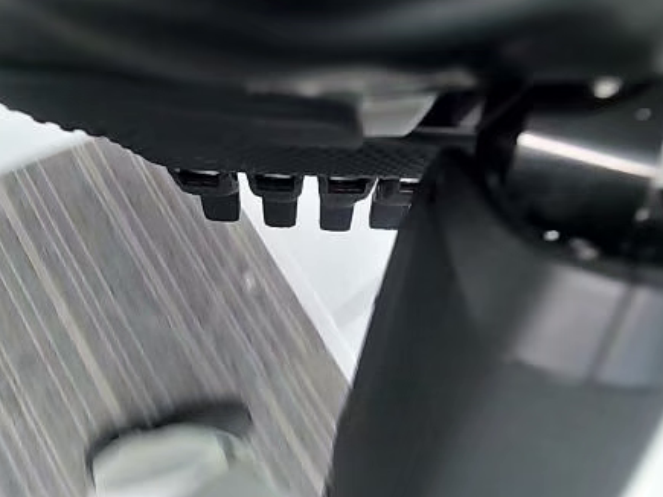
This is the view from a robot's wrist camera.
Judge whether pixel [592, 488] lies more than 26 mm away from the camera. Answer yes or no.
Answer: Yes.
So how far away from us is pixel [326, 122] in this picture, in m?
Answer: Approx. 0.061 m.
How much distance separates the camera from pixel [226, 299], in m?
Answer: Approx. 0.608 m.
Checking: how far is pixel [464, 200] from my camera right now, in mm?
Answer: Approx. 53 mm.
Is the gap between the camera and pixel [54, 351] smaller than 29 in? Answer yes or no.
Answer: Yes.
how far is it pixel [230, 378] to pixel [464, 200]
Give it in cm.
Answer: Approx. 57.7 cm.
